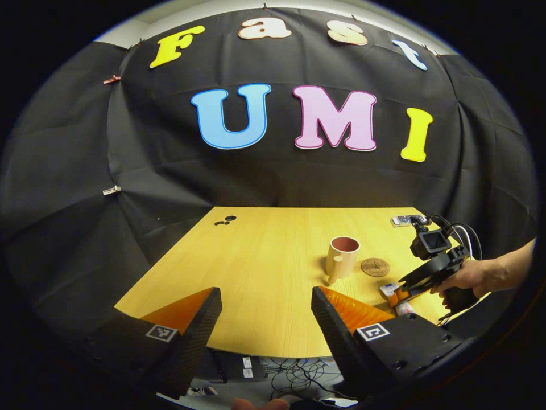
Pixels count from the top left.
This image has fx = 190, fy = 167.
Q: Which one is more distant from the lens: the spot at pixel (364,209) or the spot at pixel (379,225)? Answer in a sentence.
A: The spot at pixel (364,209) is further.
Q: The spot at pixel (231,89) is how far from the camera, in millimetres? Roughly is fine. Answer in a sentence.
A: The depth is 565 mm.
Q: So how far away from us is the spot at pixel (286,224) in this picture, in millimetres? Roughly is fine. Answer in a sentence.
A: It's roughly 691 mm from the lens.
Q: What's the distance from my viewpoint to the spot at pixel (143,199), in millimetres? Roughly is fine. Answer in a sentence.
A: It's 700 mm away.
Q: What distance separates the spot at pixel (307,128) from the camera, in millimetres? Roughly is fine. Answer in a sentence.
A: It's 640 mm away.
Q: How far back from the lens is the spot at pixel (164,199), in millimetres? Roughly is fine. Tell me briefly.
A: Looks like 749 mm.
